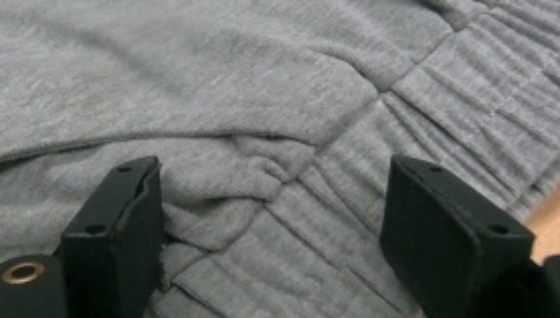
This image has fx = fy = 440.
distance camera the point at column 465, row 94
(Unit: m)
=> About 0.123 meters
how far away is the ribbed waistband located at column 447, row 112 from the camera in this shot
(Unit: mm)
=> About 119 millimeters
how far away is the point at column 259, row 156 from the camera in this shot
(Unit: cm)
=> About 10.3 centimeters
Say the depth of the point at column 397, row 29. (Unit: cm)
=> About 14.3 centimeters
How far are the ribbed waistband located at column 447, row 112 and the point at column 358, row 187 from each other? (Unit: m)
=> About 0.035 meters
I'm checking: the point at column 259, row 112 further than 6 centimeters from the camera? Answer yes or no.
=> Yes
